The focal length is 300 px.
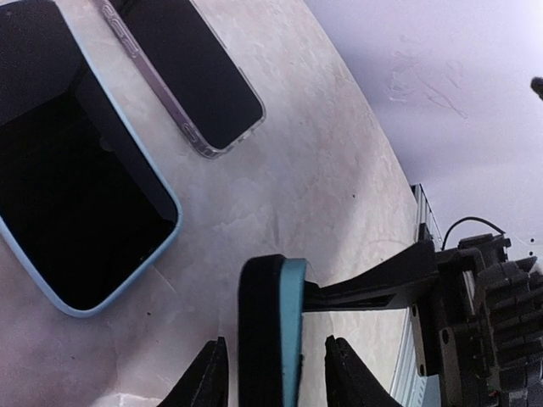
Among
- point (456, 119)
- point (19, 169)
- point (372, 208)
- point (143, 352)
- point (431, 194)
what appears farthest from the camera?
point (431, 194)

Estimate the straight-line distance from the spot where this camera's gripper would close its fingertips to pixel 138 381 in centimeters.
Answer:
6.8

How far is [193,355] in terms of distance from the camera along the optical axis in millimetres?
133

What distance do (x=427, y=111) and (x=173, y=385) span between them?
57.3 centimetres

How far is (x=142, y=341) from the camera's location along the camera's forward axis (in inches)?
4.58

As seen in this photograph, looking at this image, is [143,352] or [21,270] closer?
[21,270]

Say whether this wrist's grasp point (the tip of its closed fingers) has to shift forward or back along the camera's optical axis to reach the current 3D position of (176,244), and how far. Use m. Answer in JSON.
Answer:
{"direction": "forward", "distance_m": 0.051}

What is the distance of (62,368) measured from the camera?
0.281 feet

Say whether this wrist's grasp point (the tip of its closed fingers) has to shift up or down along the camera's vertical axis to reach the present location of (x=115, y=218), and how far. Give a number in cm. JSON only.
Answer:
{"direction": "up", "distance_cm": 4.5}

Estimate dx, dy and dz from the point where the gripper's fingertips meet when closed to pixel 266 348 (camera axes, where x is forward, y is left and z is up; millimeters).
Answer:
(-14, 3, 9)

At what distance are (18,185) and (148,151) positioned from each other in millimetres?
72

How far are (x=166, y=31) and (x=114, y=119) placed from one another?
0.268 ft

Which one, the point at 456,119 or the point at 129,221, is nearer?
the point at 129,221

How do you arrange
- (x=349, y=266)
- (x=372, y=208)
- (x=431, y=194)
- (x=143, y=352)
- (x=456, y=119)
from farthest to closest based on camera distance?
(x=431, y=194), (x=456, y=119), (x=372, y=208), (x=349, y=266), (x=143, y=352)

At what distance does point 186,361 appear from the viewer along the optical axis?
0.423ft

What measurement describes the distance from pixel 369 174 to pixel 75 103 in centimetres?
33.6

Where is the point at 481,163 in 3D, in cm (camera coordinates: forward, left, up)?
(50.5, -42.6, 8.3)

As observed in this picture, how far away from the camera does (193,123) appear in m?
0.163

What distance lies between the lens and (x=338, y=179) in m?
0.299

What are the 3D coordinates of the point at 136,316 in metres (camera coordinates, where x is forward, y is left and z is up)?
(0.118, 0.061, -0.050)

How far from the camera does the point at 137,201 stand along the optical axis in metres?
0.124

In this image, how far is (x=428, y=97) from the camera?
483 millimetres

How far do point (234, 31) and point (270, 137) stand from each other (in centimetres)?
10.6

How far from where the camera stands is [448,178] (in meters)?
0.560

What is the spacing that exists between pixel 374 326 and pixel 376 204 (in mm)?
150

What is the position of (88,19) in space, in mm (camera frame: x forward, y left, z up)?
(130, 108, 108)

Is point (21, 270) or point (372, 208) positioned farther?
point (372, 208)
